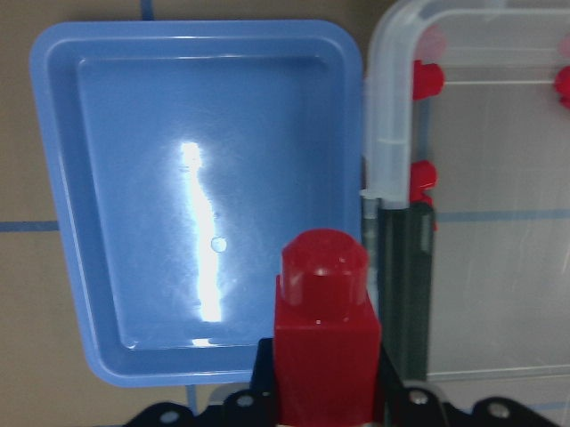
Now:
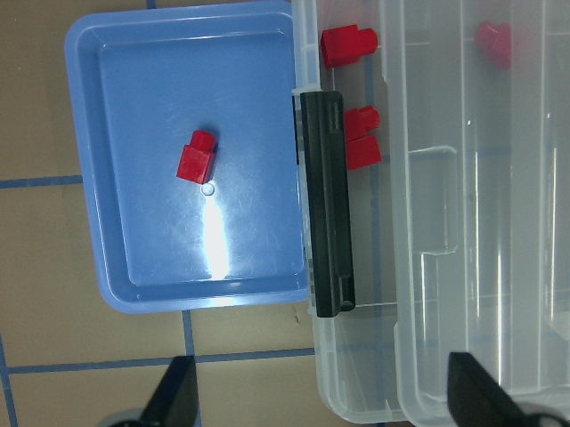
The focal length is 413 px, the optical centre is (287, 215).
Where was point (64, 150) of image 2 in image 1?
[36, 193]
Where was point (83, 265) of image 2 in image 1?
[64, 326]
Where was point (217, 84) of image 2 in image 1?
[234, 118]
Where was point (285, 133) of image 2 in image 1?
[316, 182]
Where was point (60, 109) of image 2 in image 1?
[28, 142]
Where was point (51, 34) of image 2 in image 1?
[11, 42]
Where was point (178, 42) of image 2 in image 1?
[184, 61]
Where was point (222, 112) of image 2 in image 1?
[239, 153]
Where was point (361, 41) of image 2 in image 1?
[425, 81]
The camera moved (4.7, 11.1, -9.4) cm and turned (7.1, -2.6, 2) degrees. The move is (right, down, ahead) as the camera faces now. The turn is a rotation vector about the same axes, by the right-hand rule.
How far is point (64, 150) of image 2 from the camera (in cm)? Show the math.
Same point in image 1: (36, 193)
Lens distortion: small
Without the rotation = (36, 193) rotated by (-7.1, 2.6, -2) degrees = (61, 252)
Shift in y = 252 - 150 = 102 px
Pixels from centre = 252 - 215 = 37 px
Depth = (focal length * move down - pixels from centre * move ahead) / shift = (413 * 11.1 - 37 * (-9.4)) / 102 = (4584.3 - (-347.8)) / 102 = 4932.1 / 102 = 48.4 cm
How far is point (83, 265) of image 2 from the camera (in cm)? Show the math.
Same point in image 1: (64, 326)
Lens distortion: small
Without the rotation = (64, 326) rotated by (-7.1, 2.6, -2) degrees = (84, 387)
Shift in y = 387 - 265 = 122 px
Pixels from centre = 387 - 215 = 172 px
Depth = (focal length * move down - pixels from centre * move ahead) / shift = (413 * 11.1 - 172 * (-9.4)) / 122 = (4584.3 - (-1616.8)) / 122 = 6201.1 / 122 = 50.8 cm
